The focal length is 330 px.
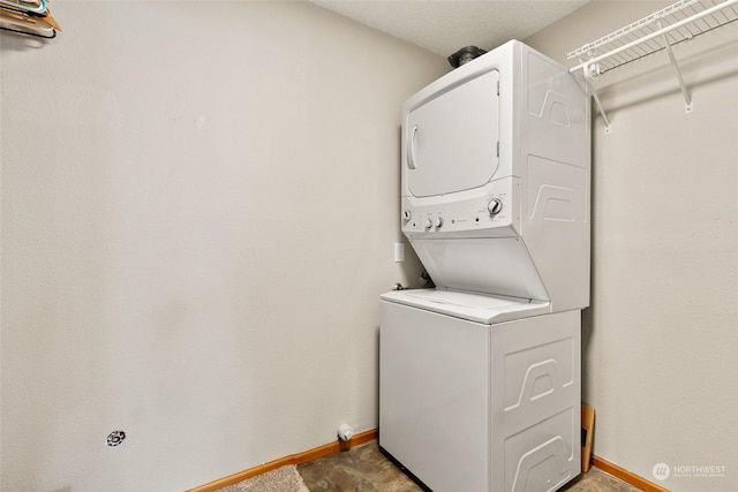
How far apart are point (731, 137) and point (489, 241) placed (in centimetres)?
102

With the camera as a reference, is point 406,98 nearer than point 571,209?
No

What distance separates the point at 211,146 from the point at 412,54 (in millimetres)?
1423

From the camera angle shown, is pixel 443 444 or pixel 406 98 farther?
pixel 406 98

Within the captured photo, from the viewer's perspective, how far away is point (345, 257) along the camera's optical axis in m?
1.90

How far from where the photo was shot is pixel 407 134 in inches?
74.4

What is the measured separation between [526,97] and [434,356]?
47.4 inches

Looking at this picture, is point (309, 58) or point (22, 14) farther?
point (309, 58)

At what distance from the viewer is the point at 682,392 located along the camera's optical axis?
1444 millimetres

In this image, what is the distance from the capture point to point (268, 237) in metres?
1.67

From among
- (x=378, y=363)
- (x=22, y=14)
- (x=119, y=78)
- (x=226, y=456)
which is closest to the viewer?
(x=22, y=14)

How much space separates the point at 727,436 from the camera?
1332mm

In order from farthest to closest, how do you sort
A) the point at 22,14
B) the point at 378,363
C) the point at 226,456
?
the point at 378,363 → the point at 226,456 → the point at 22,14

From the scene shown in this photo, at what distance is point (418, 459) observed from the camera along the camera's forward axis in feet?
5.20

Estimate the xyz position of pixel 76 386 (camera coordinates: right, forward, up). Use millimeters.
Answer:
(-1129, 1271, -543)

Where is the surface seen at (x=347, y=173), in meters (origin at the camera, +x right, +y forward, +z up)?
(-0.12, 1.91, 0.42)

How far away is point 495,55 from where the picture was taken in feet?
4.60

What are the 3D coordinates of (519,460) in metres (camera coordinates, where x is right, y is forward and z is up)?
(0.62, 1.36, -0.88)

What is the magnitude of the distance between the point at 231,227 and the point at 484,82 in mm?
1339

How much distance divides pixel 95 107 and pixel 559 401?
2.34 meters

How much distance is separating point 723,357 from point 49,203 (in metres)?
2.71

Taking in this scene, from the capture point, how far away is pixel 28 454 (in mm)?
1204

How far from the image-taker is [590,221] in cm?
176
